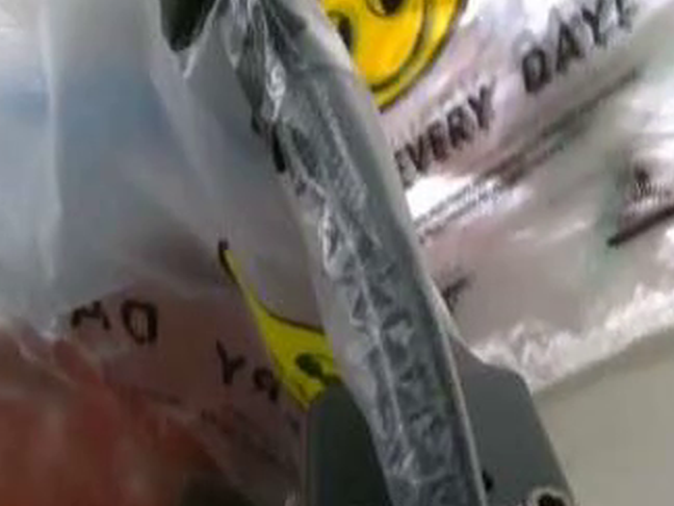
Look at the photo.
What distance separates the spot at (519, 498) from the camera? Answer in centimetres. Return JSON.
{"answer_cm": 9.6}
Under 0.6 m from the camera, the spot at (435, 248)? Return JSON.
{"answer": true}
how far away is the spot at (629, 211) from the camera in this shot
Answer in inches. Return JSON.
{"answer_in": 12.8}
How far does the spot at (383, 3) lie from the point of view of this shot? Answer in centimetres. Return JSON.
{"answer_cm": 35.4}
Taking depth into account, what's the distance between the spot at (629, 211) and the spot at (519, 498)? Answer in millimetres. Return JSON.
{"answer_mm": 259}
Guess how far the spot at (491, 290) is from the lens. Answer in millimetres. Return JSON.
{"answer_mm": 360}
